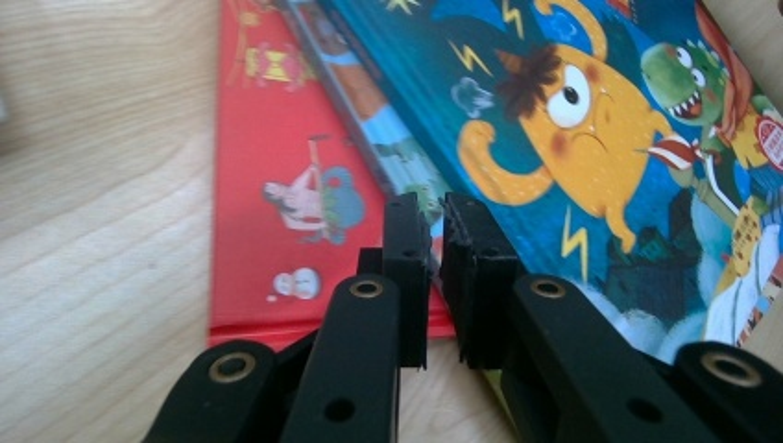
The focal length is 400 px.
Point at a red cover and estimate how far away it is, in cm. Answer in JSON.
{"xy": [298, 191], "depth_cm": 13.3}
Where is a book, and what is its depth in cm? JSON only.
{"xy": [588, 115], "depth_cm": 17.0}
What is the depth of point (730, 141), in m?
0.205
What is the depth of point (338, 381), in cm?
5.3
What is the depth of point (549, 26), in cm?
17.7
